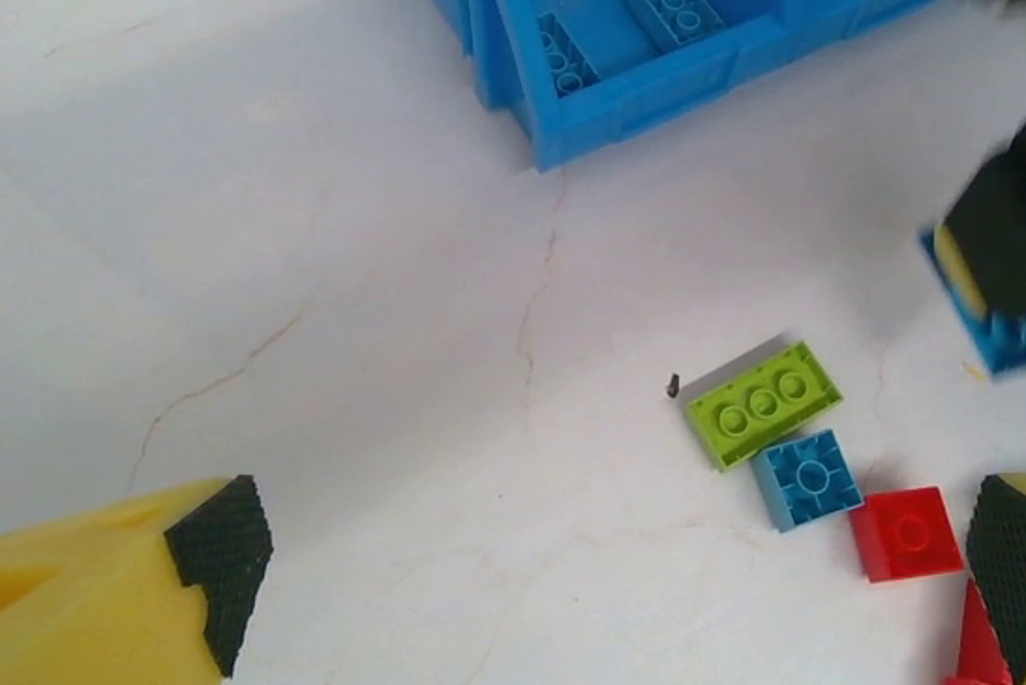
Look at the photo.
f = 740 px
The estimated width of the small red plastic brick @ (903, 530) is 1.5 inches.
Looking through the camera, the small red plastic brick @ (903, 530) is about 11.4 inches away.
